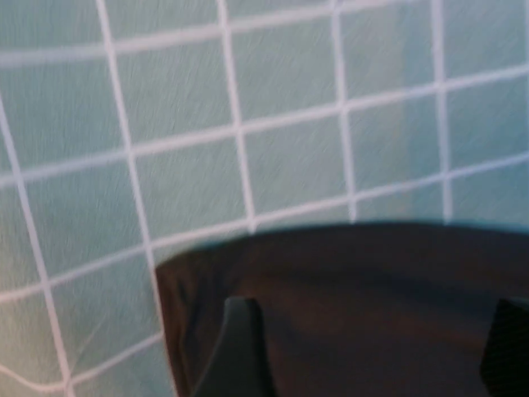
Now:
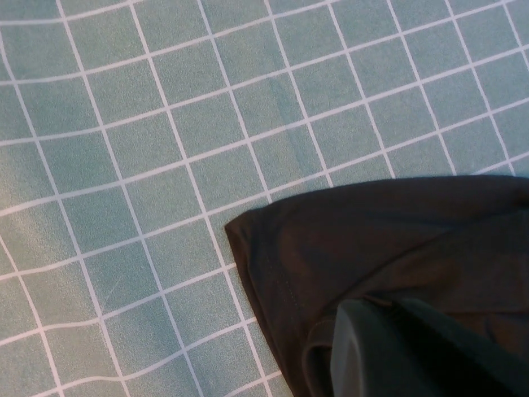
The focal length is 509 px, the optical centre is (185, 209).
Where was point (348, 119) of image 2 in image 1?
[502, 95]
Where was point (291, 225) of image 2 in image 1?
[382, 252]
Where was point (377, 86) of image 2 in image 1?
out of view
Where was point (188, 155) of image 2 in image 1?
[246, 120]
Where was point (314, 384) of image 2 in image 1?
out of view
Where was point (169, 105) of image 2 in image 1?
[229, 29]
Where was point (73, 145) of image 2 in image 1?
[57, 80]
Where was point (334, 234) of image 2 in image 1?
[442, 275]
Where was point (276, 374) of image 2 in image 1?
out of view
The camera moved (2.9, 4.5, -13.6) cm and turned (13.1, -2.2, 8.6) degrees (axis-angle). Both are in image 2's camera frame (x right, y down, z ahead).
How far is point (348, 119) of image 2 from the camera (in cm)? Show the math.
Same point in image 1: (502, 95)
Lens distortion: small
With the camera's turn undone = (502, 95) rotated by (-13.1, 2.2, -8.6) degrees = (506, 165)
Shift in x = 506 - 348 = 158 px
Pixels from centre = 506 - 185 = 321 px
Depth = (focal length · move right - pixels from centre · move ahead) / shift = (509 · 2.9 - 321 · (-13.6)) / 158 = (1476.1 - (-4365.6)) / 158 = 5841.7 / 158 = 37.0 cm
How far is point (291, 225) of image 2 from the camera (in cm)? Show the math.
Same point in image 1: (382, 252)
Lens distortion: small
With the camera's turn undone = (382, 252) rotated by (-13.1, 2.2, -8.6) degrees = (427, 341)
Shift in x = 427 - 291 = 136 px
Pixels from centre = 427 - 185 = 242 px
Depth = (focal length · move right - pixels from centre · move ahead) / shift = (509 · 2.9 - 242 · (-13.6)) / 136 = (1476.1 - (-3291.2)) / 136 = 4767.3 / 136 = 35.1 cm
